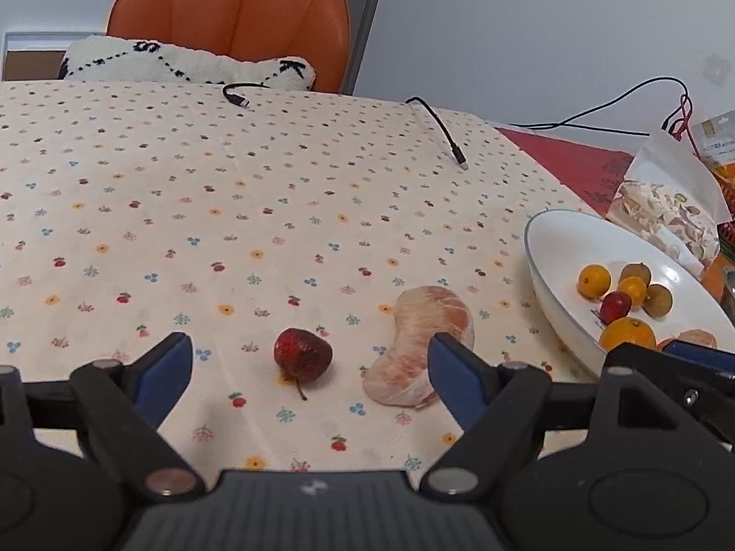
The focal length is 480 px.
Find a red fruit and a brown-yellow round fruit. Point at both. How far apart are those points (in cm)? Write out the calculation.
Red fruit: pixel (302, 353), depth ≈ 20.0 cm
Brown-yellow round fruit: pixel (593, 283), depth ≈ 30.2 cm
Gap across the image ≈ 20.6 cm
Depth gap = 30.2 - 20.0 = 10.2 cm
Distance = √(gap across the image² + depth gap²) = √(20.6² + 10.2²) = 23.0 cm
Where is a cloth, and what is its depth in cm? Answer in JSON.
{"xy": [97, 58], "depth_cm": 76.8}
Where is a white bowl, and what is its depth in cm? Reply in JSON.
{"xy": [560, 239], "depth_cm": 33.5}
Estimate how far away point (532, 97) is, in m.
1.120
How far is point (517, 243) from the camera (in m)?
0.372
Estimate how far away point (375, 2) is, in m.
1.766
